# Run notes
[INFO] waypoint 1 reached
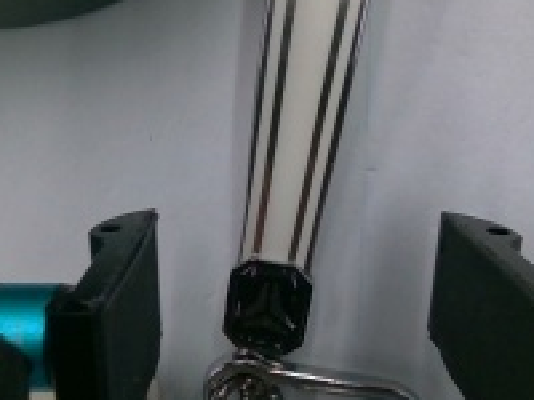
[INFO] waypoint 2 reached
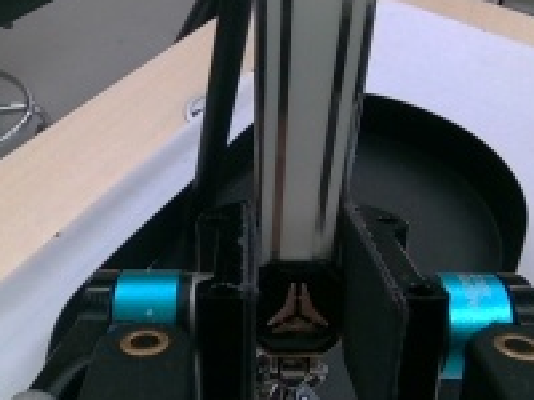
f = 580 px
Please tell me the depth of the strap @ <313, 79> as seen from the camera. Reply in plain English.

It's about 77 millimeters away.

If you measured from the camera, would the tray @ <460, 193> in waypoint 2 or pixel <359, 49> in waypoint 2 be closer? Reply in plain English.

Pixel <359, 49> in waypoint 2 is closest.

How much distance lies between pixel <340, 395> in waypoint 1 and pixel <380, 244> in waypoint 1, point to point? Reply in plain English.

They're about 33 millimeters apart.

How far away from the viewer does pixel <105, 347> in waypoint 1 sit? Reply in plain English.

The camera is 69 millimeters from pixel <105, 347> in waypoint 1.

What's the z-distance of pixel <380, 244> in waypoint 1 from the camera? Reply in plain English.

117 millimeters.

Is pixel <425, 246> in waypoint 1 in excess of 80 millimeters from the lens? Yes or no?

yes

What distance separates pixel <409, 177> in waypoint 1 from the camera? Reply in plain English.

About 116 millimeters.

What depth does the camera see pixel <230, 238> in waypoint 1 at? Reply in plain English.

About 119 millimeters.

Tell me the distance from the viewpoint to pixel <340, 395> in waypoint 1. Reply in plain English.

Roughly 119 millimeters.

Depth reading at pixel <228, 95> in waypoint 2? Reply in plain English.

The depth is 228 millimeters.

